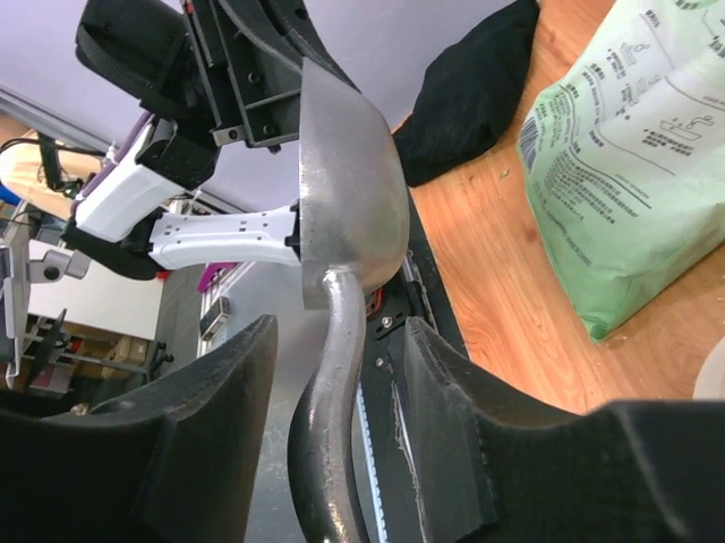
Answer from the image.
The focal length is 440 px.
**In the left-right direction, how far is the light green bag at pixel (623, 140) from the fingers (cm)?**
Roughly 19.0 cm right.

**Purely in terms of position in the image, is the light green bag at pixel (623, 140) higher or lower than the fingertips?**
In the image, the light green bag at pixel (623, 140) appears higher than the fingertips.

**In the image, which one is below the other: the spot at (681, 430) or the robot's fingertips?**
The spot at (681, 430) appears below the robot's fingertips in the image.

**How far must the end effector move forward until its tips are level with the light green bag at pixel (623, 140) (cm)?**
Something like 18.2 cm.

